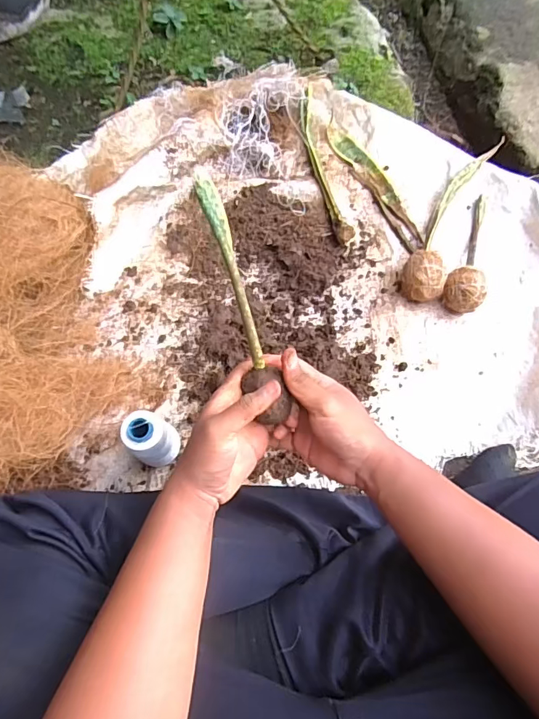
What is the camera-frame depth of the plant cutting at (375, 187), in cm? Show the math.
Edge pixels: (330, 123), (422, 248)
Real size across the line of sight ≈ 24.9 cm
Apparent size = √((422 - 330)² + (248 - 123)²) = 155 px
Focal length ≈ 460 px
Depth = focal length × real size / apparent size = 460 × 24.9 / 155 = 73.9 cm
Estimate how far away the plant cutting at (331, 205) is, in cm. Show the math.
Edge pixels: (302, 99), (346, 245)
Real size across the line of sight ≈ 24.5 cm
Apparent size = √((346 - 302)² + (245 - 99)²) = 152 px
Depth = focal length × real size / apparent size = 460 × 24.5 / 152 = 74.1 cm
